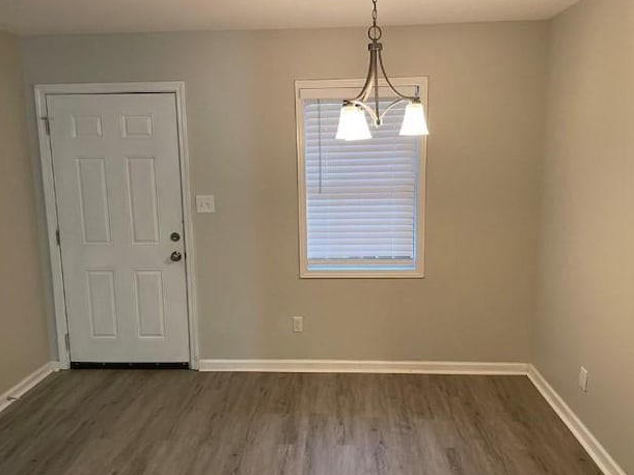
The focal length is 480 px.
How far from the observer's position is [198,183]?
3.40m

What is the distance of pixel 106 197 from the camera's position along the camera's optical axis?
3441 millimetres

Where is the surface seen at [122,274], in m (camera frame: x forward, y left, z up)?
(3.54, 1.44, -0.27)

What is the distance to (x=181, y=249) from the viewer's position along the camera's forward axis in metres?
3.49

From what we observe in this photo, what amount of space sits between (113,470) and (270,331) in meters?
1.39

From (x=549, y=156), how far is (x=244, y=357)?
2546mm

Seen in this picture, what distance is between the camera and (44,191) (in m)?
3.45

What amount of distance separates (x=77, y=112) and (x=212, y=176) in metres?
1.04

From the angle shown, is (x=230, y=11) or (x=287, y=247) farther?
(x=287, y=247)

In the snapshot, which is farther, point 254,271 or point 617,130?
point 254,271

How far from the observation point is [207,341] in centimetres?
361

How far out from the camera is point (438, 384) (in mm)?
3387

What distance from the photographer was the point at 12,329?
3246 millimetres

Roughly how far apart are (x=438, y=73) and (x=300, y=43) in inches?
37.1

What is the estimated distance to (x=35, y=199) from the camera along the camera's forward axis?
3.47 meters

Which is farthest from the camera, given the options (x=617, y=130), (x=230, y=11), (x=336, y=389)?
(x=336, y=389)

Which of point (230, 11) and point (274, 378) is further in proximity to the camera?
point (274, 378)

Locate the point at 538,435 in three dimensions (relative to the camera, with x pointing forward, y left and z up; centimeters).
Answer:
(276, -126, -113)

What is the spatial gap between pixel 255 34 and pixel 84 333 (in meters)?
2.52

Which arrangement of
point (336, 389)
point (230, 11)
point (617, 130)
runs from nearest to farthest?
point (617, 130) < point (230, 11) < point (336, 389)

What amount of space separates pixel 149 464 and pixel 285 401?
93 cm

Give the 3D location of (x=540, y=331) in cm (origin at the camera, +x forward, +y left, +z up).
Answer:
(331, -153, -64)

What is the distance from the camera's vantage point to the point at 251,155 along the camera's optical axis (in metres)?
3.36
